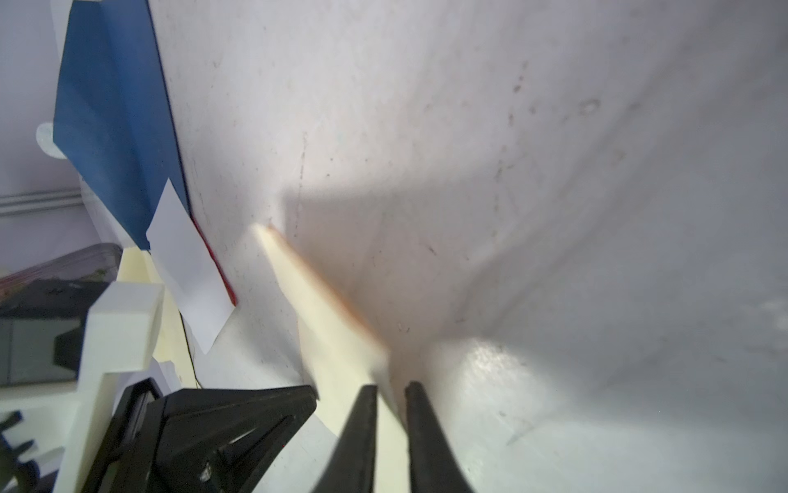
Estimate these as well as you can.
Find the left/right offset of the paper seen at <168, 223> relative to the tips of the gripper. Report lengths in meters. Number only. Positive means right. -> -0.217
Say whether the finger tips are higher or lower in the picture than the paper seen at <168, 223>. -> lower
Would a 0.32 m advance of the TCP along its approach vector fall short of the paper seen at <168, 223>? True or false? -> false
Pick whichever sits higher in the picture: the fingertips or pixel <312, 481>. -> the fingertips
